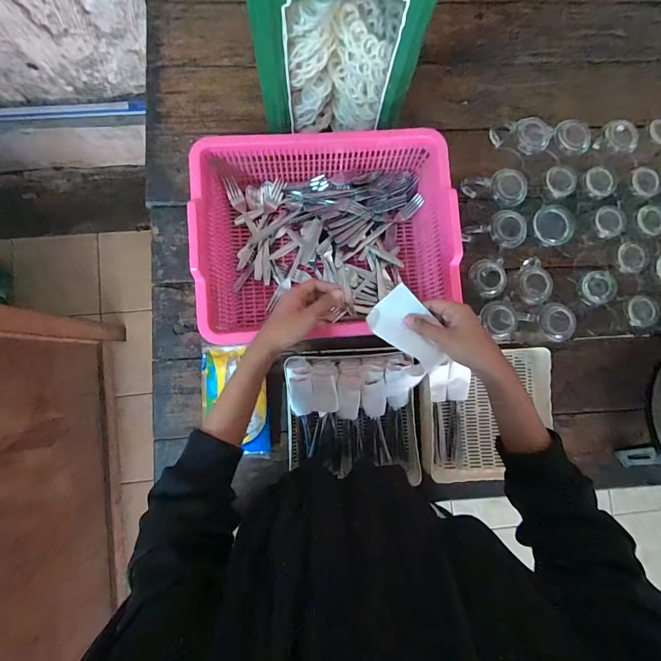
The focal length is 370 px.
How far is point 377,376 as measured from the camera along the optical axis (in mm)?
579

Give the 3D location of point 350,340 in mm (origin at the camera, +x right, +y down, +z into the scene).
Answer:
(35, 17, 629)

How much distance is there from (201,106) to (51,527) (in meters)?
0.98

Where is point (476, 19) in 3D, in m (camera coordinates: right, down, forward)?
(0.278, -0.593, 0.704)

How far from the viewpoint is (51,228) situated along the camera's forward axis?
135.9cm

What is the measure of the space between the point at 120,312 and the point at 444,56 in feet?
4.12

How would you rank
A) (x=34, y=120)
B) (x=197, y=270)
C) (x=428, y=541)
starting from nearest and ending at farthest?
(x=428, y=541) → (x=197, y=270) → (x=34, y=120)

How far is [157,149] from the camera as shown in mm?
667

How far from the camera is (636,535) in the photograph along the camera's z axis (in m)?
1.38

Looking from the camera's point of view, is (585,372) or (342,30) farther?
(585,372)

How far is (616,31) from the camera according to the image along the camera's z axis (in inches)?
30.49

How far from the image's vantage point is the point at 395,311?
451 millimetres

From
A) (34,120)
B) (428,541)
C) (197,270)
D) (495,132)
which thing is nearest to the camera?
(428,541)

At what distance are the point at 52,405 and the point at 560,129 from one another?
122.4cm

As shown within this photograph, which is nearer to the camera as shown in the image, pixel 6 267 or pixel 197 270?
pixel 197 270

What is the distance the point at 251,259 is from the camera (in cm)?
62.7

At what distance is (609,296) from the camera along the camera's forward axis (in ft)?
2.00

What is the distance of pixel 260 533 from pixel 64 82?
1.38 m

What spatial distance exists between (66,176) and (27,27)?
0.49m

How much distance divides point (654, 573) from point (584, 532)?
1.53m

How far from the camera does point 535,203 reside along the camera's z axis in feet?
2.21

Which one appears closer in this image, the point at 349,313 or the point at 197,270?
the point at 197,270

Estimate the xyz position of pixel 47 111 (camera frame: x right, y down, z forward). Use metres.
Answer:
(-0.918, -0.710, 1.194)
